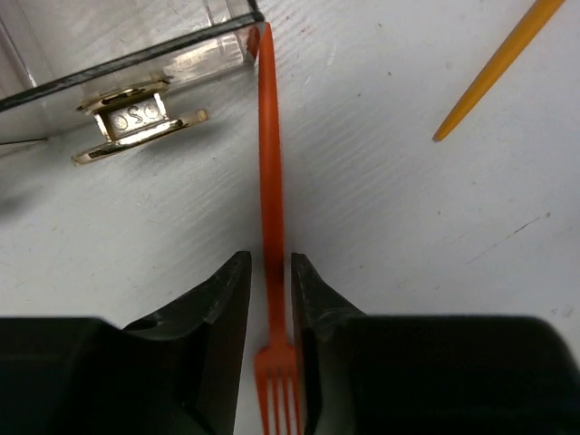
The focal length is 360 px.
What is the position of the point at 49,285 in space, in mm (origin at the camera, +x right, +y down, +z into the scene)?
(-97, 26, 145)

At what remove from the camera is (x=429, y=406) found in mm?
29

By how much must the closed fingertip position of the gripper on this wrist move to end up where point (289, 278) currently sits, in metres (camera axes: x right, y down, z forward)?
(0.008, 0.008, 0.005)

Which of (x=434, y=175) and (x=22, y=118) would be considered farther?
(x=434, y=175)

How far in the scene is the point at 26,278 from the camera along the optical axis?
0.472 ft

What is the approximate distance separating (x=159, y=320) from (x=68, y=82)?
0.052 meters

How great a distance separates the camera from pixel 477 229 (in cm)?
15.8

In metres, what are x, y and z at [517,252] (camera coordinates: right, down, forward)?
(0.108, 0.015, 0.163)

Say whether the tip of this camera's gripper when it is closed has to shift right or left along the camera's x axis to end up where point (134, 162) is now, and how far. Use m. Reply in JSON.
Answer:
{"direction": "left", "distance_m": 0.052}

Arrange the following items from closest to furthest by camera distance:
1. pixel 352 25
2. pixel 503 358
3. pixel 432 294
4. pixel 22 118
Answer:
pixel 503 358 → pixel 22 118 → pixel 352 25 → pixel 432 294

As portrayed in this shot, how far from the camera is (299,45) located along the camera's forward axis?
0.427 feet

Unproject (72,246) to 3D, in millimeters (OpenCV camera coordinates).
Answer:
(-85, 10, 142)

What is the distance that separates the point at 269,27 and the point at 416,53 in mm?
57

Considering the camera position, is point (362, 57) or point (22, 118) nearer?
point (22, 118)

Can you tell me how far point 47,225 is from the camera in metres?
0.139

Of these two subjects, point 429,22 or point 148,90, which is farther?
point 429,22

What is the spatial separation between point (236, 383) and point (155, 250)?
0.062 m

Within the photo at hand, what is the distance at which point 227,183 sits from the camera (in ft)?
0.464

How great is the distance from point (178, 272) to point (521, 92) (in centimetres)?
15.9

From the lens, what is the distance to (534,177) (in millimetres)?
154

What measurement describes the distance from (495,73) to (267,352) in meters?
0.150

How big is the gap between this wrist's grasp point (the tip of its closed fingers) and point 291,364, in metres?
0.053

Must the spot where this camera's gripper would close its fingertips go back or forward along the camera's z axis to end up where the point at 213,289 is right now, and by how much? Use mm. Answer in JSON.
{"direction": "back", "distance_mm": 50}

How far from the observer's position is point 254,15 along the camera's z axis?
0.225 ft

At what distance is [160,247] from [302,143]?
0.071 meters

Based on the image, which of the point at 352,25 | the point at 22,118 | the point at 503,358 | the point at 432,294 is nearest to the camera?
the point at 503,358

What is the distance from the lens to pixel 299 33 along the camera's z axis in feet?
0.423
